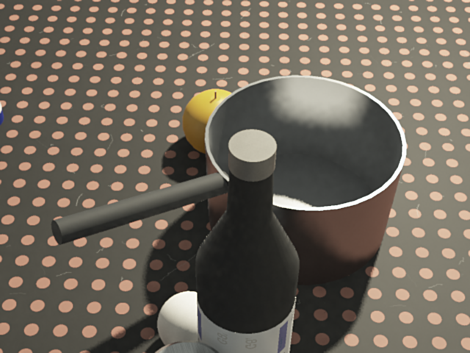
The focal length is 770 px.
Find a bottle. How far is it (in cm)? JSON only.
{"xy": [247, 259], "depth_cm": 52.4}
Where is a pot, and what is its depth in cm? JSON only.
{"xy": [311, 170], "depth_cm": 89.4}
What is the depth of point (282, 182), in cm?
88.0
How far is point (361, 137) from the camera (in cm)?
85.4
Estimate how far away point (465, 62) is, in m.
1.056
